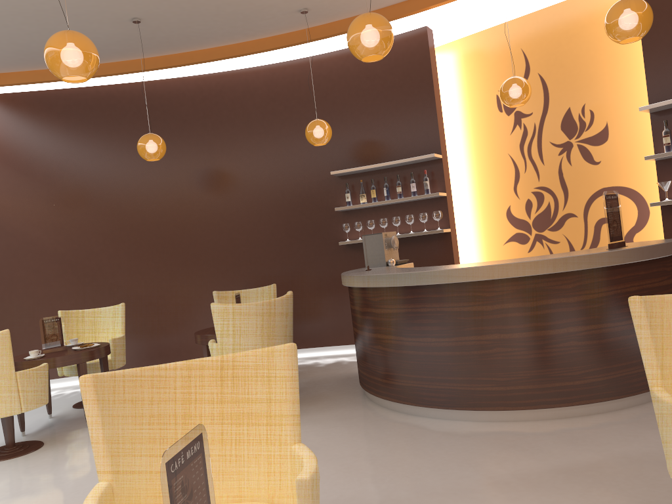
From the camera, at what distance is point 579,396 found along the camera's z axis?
3931 mm

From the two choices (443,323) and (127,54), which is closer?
(443,323)

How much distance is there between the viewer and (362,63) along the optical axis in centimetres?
718

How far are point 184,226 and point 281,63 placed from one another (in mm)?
2447

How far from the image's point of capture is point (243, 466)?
212 cm

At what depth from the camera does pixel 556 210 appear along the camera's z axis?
679cm

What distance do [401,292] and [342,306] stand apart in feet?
10.1

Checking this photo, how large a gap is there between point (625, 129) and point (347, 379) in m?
3.98

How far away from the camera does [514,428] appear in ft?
12.7

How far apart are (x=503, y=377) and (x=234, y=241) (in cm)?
448

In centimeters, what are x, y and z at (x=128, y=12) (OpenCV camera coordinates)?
(-213, -247, 598)

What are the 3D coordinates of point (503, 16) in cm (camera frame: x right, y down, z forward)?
(201, -284, 702)

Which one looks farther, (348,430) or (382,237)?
(382,237)

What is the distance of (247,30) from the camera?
6827 millimetres

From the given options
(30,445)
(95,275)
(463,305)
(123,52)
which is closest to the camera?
(463,305)

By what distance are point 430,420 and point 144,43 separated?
5.39 meters

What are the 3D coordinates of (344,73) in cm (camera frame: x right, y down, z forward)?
(10, -223, 727)

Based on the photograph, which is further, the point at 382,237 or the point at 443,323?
the point at 382,237

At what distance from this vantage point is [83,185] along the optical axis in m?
7.52

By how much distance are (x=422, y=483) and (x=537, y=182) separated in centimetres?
467

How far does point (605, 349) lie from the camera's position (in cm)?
395

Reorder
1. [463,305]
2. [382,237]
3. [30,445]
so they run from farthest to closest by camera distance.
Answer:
[382,237]
[30,445]
[463,305]

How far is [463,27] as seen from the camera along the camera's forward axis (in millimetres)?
7218
